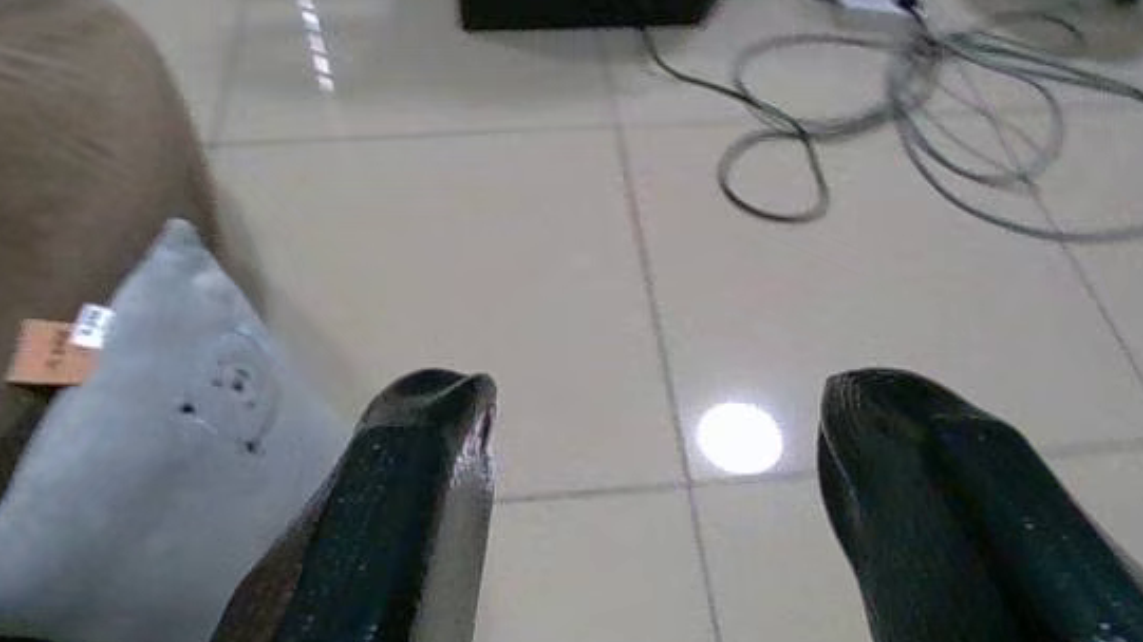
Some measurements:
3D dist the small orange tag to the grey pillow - 10.7 cm
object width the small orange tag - 4.9 cm
